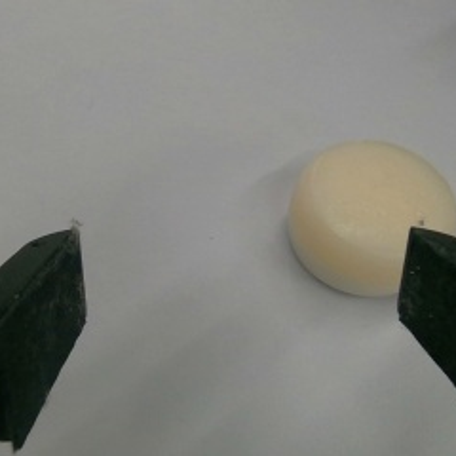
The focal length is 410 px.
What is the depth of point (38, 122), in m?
0.229
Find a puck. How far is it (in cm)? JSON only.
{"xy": [373, 217], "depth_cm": 15.7}
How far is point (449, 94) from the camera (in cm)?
25.5
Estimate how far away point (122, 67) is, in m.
0.258
